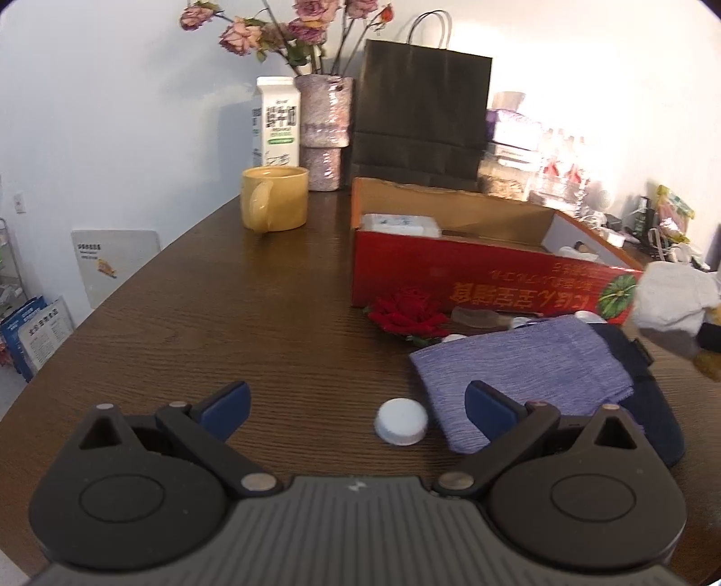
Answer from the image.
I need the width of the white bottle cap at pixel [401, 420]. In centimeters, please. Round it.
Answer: 3 centimeters
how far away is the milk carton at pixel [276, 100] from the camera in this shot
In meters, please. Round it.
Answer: 0.51 meters
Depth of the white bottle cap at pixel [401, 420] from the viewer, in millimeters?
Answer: 180 millimeters
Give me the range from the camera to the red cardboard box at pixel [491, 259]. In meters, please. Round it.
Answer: 0.26 meters
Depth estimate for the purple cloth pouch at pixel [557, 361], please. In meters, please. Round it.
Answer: 0.20 meters
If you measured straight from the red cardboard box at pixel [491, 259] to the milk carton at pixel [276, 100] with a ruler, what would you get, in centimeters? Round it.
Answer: 48 centimeters
